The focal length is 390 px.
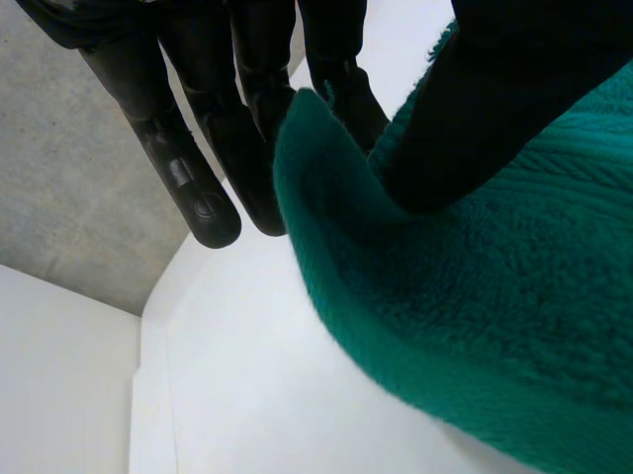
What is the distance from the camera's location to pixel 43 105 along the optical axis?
1.579 feet

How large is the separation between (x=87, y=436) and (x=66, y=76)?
0.419m

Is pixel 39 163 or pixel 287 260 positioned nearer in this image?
pixel 287 260

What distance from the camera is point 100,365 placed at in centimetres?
44.6

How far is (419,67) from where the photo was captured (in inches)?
11.11

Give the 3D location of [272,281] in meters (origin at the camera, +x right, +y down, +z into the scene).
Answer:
(-0.035, 0.032, 0.299)

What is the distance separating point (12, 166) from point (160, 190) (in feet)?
0.584

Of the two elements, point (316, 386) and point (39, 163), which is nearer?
point (316, 386)

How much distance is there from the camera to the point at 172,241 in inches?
23.56

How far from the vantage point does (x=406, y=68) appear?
29.8 cm

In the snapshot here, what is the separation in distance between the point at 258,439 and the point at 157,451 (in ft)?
0.482

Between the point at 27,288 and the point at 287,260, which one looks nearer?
the point at 287,260

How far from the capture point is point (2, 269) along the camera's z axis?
0.498m

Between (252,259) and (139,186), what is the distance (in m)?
0.299

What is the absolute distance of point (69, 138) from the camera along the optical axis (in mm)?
504

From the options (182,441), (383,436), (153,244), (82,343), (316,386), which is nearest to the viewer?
(383,436)

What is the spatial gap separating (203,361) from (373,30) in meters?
0.361

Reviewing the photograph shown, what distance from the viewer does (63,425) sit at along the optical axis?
350mm

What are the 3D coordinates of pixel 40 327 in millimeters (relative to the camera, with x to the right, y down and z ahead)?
(-321, 101, 445)

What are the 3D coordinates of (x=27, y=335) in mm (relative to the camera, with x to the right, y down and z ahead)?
(-319, 105, 423)

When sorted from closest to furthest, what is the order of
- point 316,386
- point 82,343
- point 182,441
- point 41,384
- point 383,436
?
point 383,436 → point 316,386 → point 182,441 → point 41,384 → point 82,343

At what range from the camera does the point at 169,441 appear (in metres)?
0.304

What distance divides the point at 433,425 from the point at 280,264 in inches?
7.11
